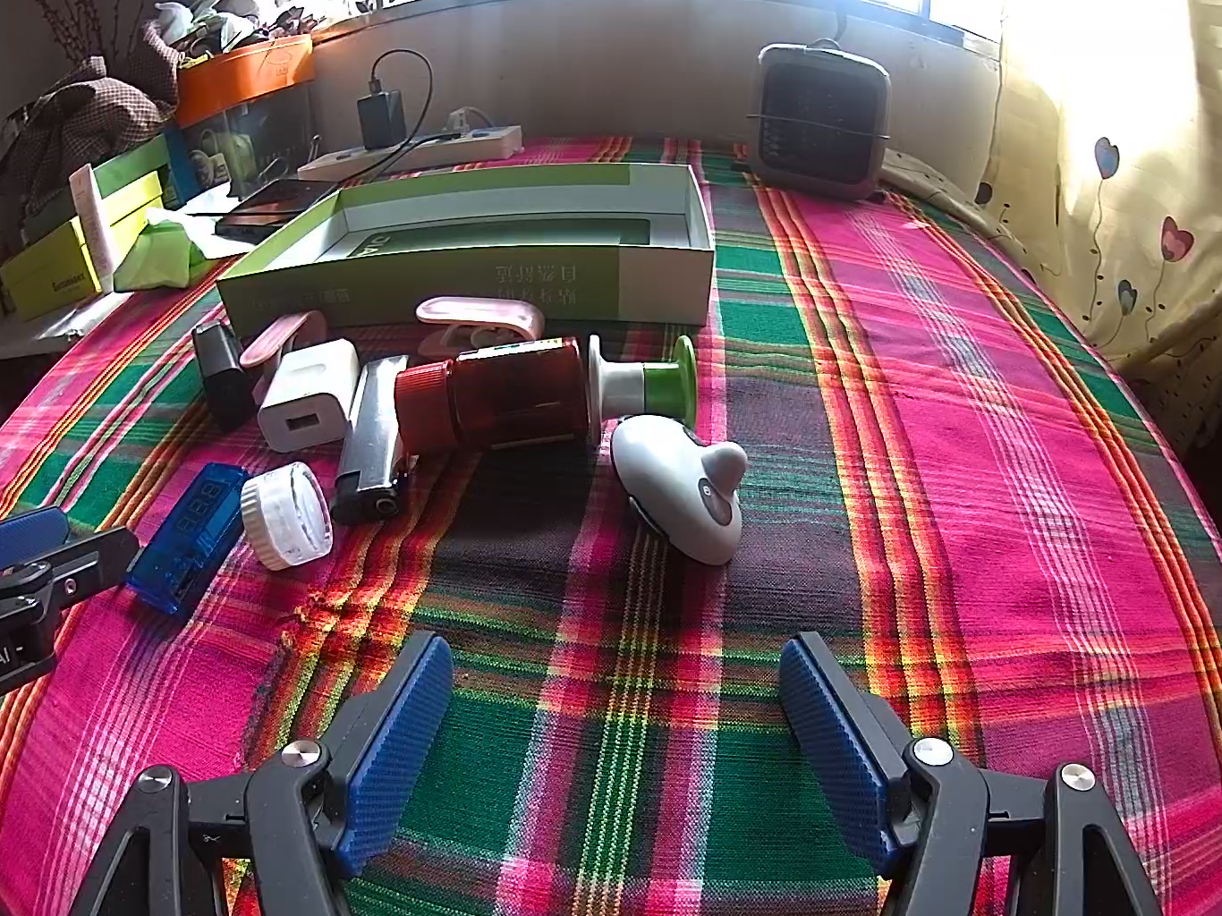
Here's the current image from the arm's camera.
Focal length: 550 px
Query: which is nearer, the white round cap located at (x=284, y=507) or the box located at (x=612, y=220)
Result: The white round cap.
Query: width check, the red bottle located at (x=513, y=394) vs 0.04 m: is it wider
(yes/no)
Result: No.
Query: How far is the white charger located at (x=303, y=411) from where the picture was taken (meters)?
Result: 0.16 m.
